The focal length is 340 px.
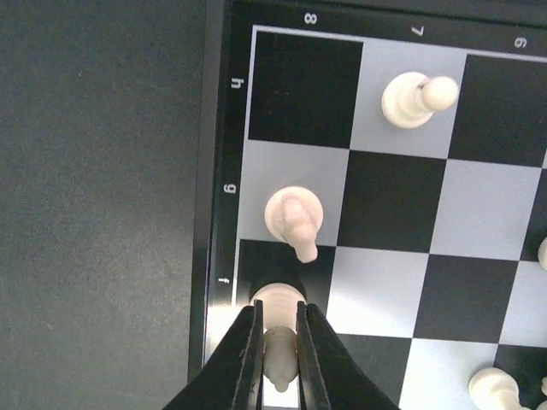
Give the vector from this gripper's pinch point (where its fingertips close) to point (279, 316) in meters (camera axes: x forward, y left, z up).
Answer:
(0.008, 0.000, -0.001)

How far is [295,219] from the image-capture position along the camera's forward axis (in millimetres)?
76

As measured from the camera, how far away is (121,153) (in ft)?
0.39

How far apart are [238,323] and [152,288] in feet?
0.21

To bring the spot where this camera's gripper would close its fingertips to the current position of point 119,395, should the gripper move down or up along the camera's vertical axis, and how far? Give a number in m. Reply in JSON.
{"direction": "down", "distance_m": 0.046}

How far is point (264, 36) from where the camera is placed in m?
0.10

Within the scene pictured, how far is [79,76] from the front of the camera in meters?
0.11

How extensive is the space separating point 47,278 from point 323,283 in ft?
0.34

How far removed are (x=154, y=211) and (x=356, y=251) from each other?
0.07 m

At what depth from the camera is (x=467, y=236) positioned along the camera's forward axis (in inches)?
4.32

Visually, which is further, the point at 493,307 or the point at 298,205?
the point at 493,307

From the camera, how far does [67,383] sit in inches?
5.36

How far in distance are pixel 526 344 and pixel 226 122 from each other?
13.0cm

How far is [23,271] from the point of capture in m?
0.13

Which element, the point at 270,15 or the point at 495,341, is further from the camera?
the point at 495,341

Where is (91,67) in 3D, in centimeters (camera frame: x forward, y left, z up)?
(11.2, 6.1, 4.7)

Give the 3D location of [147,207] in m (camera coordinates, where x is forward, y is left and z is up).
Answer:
(0.122, 0.045, 0.000)

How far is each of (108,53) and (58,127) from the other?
0.03m

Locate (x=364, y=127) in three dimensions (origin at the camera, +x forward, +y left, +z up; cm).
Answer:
(10.2, -2.9, 2.4)

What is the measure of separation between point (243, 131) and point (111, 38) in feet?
0.18

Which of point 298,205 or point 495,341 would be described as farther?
point 495,341

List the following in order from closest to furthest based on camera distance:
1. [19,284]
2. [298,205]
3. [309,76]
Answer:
[298,205]
[309,76]
[19,284]

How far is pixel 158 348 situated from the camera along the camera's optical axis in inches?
5.25

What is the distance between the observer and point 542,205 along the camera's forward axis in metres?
0.11

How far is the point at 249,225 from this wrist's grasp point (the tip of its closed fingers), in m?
0.03

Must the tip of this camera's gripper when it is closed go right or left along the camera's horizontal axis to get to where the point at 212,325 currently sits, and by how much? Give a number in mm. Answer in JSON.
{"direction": "left", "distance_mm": 23}

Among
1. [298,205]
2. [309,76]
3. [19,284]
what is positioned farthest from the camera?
[19,284]
